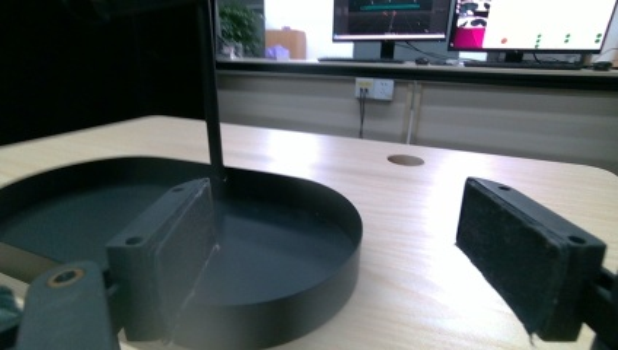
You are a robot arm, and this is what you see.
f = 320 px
closest to lens, the spot at pixel [506, 261] or the spot at pixel [258, 312]	spot at pixel [506, 261]
front-most of the spot at pixel [591, 96], the spot at pixel [163, 134]	spot at pixel [163, 134]
camera depth of the spot at pixel [432, 72] (inches)	48.8
the spot at pixel [63, 156] depth estimate (inches)	16.8
distance from the spot at pixel [506, 261] to the spot at pixel [591, 96] (inches)	53.5
